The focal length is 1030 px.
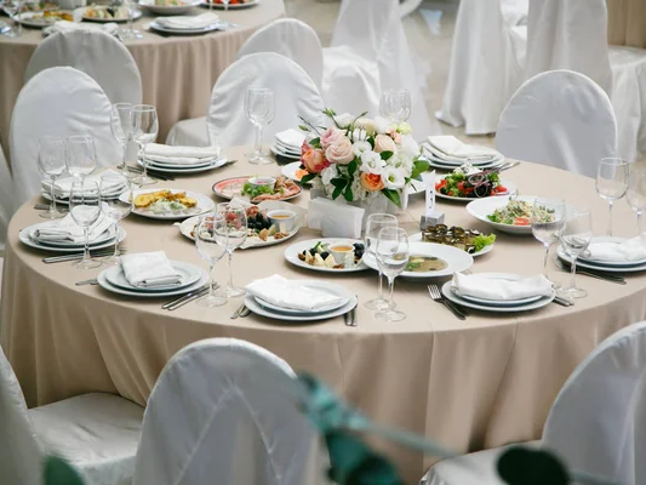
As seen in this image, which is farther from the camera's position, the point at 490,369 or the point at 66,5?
the point at 66,5

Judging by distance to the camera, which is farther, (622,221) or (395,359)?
(622,221)

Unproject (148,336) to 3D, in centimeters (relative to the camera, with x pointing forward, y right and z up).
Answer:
(225, -38, -21)

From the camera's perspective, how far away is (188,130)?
4.85 metres

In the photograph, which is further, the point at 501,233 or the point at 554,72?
the point at 554,72

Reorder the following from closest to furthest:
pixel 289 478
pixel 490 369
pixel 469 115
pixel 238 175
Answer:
pixel 289 478 < pixel 490 369 < pixel 238 175 < pixel 469 115

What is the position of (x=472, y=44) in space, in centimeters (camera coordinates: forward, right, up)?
(655, 95, 127)

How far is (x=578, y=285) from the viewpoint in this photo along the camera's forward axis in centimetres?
238

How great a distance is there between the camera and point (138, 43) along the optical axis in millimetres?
4883

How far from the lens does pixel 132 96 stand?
455 cm

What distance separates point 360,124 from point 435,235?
35 centimetres

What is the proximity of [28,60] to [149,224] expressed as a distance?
2.27 metres

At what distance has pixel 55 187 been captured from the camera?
2964 mm

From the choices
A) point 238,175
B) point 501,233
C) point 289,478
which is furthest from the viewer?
point 238,175

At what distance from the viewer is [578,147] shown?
12.3ft

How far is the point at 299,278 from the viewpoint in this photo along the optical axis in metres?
2.43

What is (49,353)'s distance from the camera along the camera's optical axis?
256cm

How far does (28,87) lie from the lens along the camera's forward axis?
369 cm

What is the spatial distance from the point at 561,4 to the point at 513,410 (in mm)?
3722

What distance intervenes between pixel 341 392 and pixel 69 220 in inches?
37.9

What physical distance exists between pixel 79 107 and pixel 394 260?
2.04 meters

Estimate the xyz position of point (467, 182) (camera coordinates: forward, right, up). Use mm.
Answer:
(3014, 424, 176)

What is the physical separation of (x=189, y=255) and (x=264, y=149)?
1.02 metres
